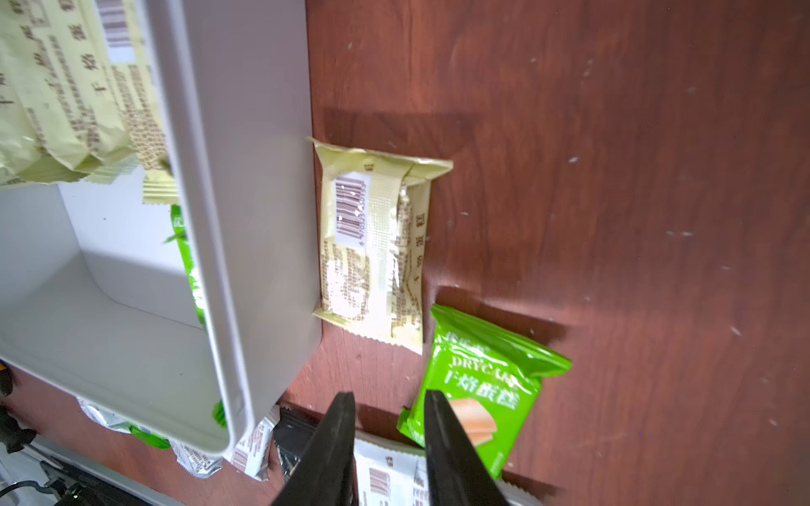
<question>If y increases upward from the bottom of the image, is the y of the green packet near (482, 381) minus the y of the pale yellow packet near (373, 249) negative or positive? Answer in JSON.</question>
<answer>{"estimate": "negative"}</answer>
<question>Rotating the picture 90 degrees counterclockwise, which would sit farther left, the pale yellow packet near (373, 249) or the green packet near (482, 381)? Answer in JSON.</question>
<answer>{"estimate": "the pale yellow packet"}</answer>
